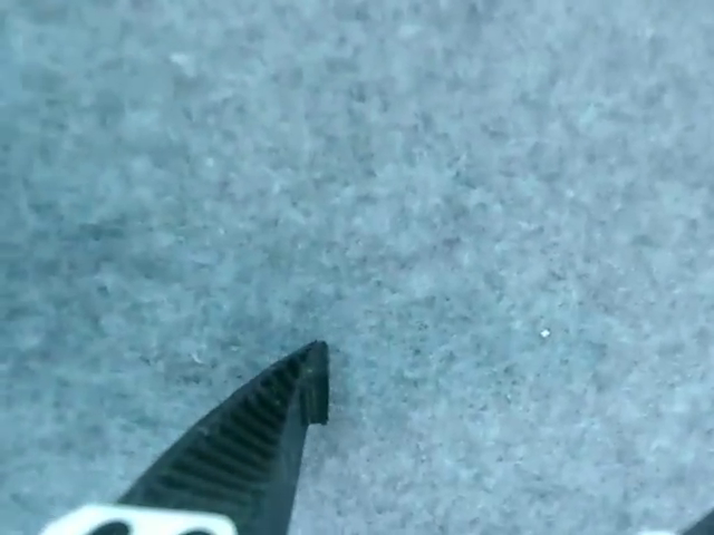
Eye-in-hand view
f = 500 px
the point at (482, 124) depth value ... 116 mm.
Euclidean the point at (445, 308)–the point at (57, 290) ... 85 mm.
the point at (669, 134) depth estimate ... 122 mm.
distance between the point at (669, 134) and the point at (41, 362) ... 152 mm.
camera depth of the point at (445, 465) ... 120 mm.
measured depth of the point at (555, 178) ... 119 mm.
